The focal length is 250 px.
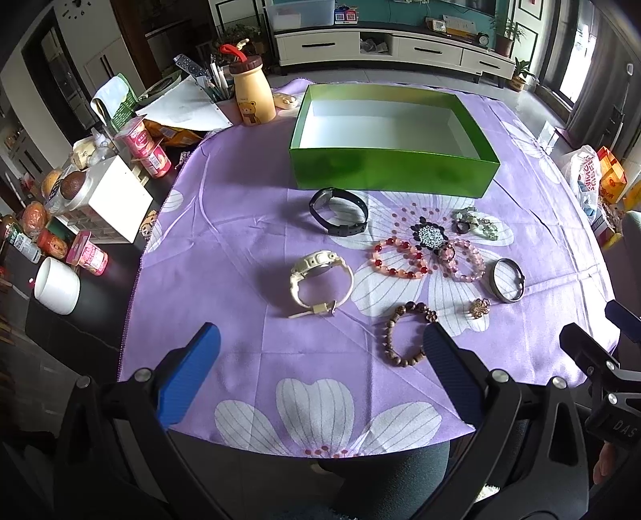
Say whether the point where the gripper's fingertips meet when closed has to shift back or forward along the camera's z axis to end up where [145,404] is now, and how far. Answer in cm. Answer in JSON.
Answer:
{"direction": "back", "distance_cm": 8.3}

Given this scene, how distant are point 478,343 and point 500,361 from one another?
3.9 centimetres

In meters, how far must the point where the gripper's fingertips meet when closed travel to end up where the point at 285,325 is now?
0.129

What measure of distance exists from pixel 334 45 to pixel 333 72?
23.1 centimetres

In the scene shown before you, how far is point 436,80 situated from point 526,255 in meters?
1.880

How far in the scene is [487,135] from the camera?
382 millimetres

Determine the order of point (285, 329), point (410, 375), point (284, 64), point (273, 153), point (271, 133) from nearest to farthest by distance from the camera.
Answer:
point (410, 375), point (285, 329), point (273, 153), point (271, 133), point (284, 64)

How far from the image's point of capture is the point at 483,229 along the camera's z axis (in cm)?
27.2

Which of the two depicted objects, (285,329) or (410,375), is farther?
(285,329)

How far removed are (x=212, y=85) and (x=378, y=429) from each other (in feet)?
2.048

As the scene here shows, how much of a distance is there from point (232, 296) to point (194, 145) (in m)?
0.359

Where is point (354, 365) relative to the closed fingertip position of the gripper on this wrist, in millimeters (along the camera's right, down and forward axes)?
(34, 75, 91)

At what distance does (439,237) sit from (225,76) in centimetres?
51.3

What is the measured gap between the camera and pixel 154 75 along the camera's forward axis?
1583mm

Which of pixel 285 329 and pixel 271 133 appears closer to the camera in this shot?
pixel 285 329

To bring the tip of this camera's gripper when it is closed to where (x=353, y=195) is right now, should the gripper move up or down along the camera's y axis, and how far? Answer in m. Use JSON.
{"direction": "up", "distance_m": 0.106}

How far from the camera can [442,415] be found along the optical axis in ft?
0.608

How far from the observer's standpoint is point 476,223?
11.04 inches

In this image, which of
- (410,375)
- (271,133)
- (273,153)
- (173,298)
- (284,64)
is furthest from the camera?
(284,64)

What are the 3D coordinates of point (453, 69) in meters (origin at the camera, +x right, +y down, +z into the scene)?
(1.076, -1.497, 1.349)

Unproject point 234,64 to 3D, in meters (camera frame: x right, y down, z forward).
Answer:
(-0.156, -0.344, 0.328)

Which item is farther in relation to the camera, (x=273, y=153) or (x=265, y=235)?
(x=273, y=153)

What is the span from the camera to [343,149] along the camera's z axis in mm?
264

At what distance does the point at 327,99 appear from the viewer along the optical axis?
1.274 ft

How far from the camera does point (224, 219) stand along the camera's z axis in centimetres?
32.0

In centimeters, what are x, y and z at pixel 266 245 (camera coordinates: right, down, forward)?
(-6.6, -1.0, 29.5)

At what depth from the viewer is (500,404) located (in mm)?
47
